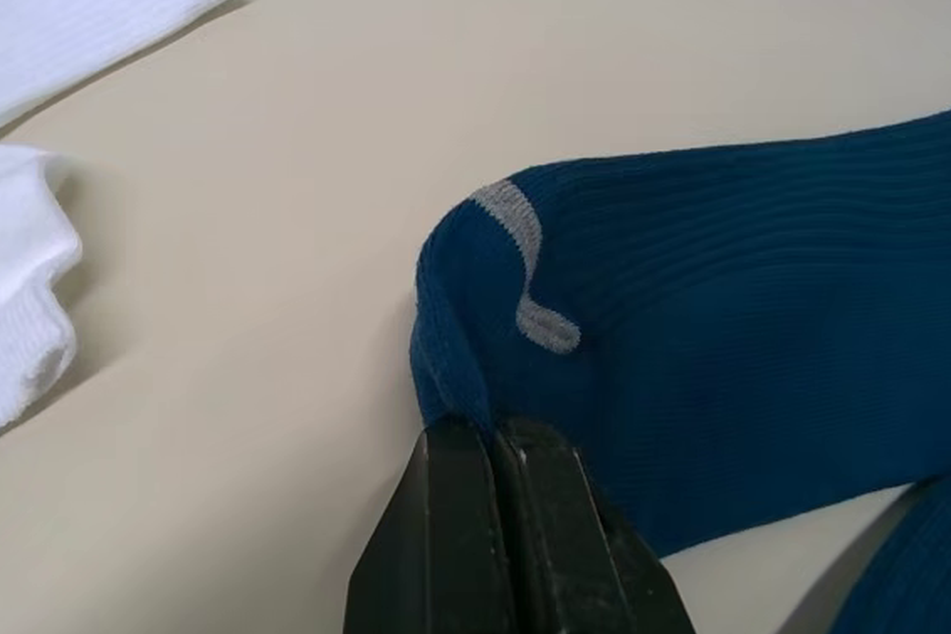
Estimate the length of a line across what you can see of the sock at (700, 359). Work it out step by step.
Actual size ≈ 7.1 cm
Endpoints: (673, 151), (724, 533)
Apparent size = √((724 − 673)² + (533 − 151)²) = 385 px
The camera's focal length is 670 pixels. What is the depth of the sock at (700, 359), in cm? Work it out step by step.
Distance from the camera = focal length × actual size / apparent size = 670 × 7.1 / 385 = 12.4 cm
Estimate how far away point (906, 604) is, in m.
0.103
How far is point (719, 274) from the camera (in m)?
0.126
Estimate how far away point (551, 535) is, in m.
0.064
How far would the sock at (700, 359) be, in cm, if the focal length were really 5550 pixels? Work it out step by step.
Distance from the camera = focal length × actual size / apparent size = 5550 × 7.1 / 385 = 102.4 cm
